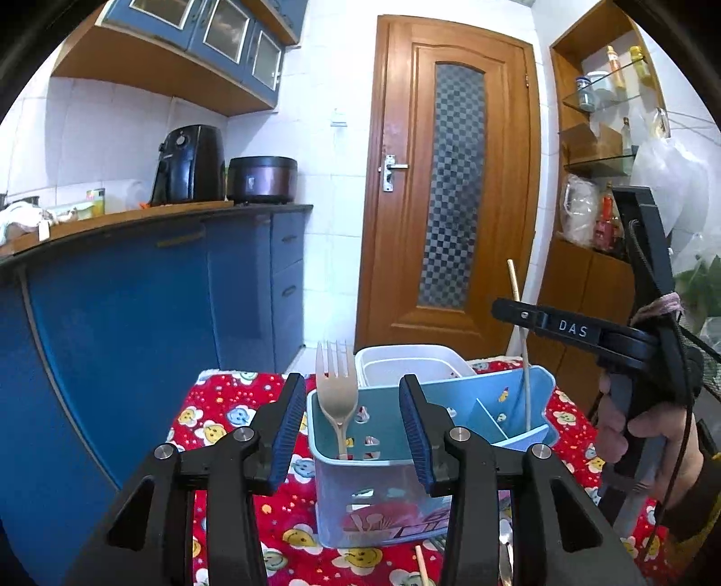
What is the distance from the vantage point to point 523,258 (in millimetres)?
1211

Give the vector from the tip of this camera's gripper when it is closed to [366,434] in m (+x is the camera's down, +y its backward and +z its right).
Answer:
(0.055, -0.054, 0.009)

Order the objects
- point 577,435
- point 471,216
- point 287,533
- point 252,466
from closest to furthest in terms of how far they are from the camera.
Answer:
point 252,466, point 287,533, point 577,435, point 471,216

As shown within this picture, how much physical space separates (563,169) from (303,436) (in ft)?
4.692

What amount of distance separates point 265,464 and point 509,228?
1427mm

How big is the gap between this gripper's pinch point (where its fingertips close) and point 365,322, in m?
1.311

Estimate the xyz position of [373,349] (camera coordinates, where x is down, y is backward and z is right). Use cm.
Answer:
(4.8, -32.8, 2.2)

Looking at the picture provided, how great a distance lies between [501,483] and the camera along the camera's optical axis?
0.205ft

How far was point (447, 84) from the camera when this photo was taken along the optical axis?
961mm

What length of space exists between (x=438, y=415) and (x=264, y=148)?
1.496 meters

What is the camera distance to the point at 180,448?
0.239 metres

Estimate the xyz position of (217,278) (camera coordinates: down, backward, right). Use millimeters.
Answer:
(-81, -670, -363)

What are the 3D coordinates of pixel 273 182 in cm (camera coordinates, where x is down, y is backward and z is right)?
(-51.0, -100.8, -32.6)

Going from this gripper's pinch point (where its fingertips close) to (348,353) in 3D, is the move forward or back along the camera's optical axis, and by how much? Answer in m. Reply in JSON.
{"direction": "forward", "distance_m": 0.041}

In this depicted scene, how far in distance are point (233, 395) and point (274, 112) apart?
139.8 cm

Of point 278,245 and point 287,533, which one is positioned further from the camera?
point 278,245

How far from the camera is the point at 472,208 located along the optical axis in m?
1.181

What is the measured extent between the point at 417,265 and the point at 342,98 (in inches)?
36.28

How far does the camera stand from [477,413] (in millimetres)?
189

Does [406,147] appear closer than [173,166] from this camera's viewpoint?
No

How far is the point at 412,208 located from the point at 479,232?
348 mm

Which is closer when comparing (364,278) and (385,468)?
(385,468)

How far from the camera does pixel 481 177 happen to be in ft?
3.671

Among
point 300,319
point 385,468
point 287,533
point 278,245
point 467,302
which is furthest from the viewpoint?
point 300,319

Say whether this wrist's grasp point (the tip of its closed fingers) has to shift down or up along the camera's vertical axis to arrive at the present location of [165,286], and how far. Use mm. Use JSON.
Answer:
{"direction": "up", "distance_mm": 82}

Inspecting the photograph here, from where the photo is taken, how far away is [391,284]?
1.350 meters

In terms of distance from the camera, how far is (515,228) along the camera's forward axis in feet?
3.840
